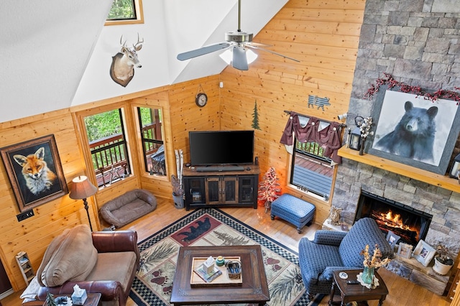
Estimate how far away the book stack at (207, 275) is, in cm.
429.3
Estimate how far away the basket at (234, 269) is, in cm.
435.5
